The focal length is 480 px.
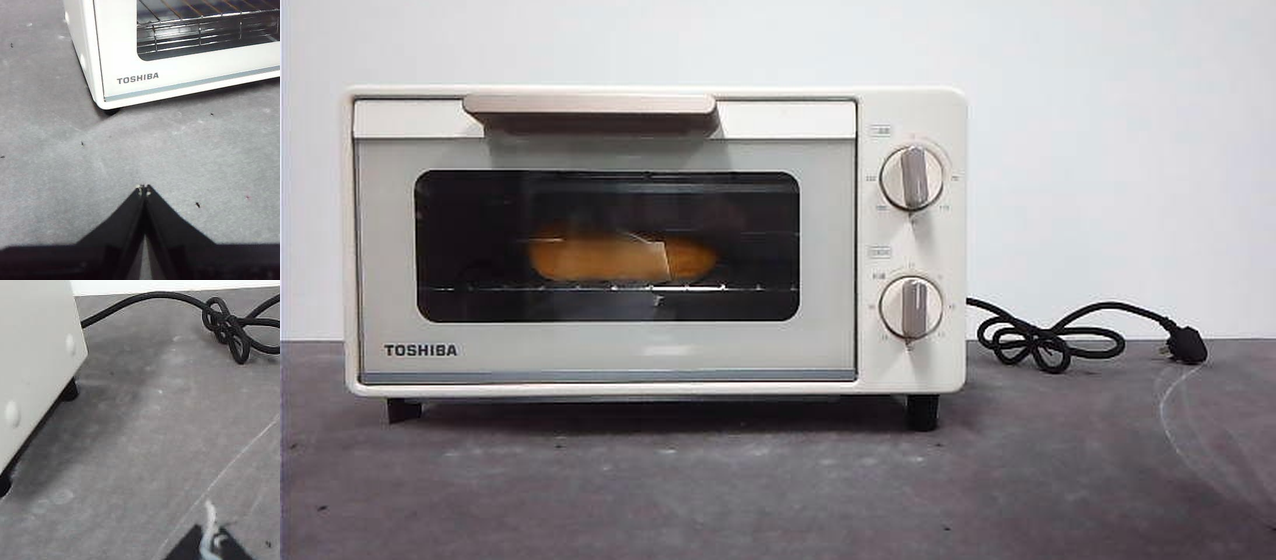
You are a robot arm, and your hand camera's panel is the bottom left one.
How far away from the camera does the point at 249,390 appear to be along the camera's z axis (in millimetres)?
444

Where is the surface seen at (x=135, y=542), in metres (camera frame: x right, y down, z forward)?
(-0.003, 0.076, 0.298)

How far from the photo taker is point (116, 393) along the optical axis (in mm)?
478

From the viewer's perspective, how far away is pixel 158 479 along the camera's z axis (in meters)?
0.35

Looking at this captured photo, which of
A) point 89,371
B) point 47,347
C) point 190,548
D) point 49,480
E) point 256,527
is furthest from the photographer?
point 89,371

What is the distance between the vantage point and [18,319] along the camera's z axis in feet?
1.18

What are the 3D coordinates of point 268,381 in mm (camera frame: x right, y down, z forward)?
(123, -38, 453)

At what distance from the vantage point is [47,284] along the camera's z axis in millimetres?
404

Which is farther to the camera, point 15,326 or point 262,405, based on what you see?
point 262,405

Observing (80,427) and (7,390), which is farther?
(80,427)

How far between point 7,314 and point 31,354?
0.04 metres

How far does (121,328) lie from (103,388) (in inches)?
6.51

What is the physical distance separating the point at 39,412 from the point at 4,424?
52 mm

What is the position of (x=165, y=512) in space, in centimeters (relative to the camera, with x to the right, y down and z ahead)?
(1.6, 6.1, 31.7)

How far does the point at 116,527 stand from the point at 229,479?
8.5 centimetres

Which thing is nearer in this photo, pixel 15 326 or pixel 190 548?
pixel 190 548

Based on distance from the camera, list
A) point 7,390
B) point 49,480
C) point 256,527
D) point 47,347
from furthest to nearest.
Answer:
point 47,347, point 49,480, point 7,390, point 256,527

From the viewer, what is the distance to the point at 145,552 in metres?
0.29

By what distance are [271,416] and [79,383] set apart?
0.21 m

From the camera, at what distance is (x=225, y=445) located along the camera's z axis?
372 mm

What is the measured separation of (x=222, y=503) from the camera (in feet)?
1.03

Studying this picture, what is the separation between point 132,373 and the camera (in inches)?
20.20

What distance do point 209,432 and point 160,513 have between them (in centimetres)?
10.1
